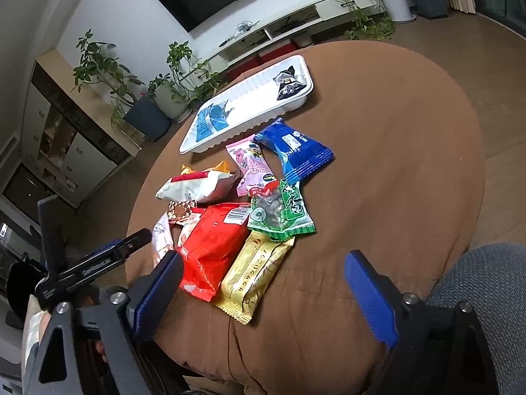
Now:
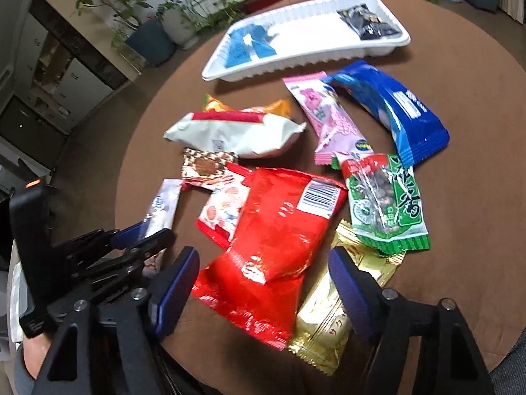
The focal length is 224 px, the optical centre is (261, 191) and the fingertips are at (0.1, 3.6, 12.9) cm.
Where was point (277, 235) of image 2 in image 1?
[209, 237]
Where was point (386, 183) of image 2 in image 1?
[279, 196]
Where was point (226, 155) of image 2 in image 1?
[190, 202]
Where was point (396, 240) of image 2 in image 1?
[287, 230]
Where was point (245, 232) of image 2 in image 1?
[194, 236]
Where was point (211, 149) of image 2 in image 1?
[184, 200]
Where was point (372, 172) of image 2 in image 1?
[271, 192]
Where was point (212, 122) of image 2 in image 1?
[182, 182]
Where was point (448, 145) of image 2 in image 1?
[334, 158]
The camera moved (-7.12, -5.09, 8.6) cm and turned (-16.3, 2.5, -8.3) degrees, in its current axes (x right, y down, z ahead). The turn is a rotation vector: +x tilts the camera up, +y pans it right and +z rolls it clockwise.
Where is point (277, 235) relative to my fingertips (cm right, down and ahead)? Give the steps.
Match in image 1: (209, 237)
Lens distortion: small
Without the rotation = (209, 237) rotated by (16.3, -2.5, 8.3) degrees = (198, 164)
Disparity in x = 198 - 277 = -79 px
Pixels from centre = 198 - 261 = -63 px
Depth = (focal length * move right - pixels from centre * move ahead) / disparity = (224 * (-7.12) - (-63) * 8.6) / (-79) = (-1594.88 - (-541.8)) / (-79) = -1053.08 / (-79) = 13.3 cm
Right of the camera = (x - centre x) * depth / focal length = (277 - 261) * 13.3 / 224 = 1.0 cm
Down from the camera = (y - centre y) * depth / focal length = (235 - 191) * 13.3 / 224 = 2.6 cm
Offset = (right, down, depth) - fingertips = (1.0, 2.6, 13.3) - (0.1, 3.6, 12.9) = (0.9, -1.0, 0.4) cm
Between the fingers? maybe
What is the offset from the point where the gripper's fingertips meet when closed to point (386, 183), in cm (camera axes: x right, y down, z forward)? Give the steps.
Match in image 1: (279, 196)
Lens distortion: too large to triangulate
Depth by eye ~ 12.8 cm
Right of the camera ~ 8.1 cm
Down from the camera ~ -0.5 cm
Offset = (right, down, depth) - fingertips = (8.1, -0.5, 12.8) - (0.1, 3.6, 12.9) = (8.0, -4.1, -0.1) cm
Between the fingers? no
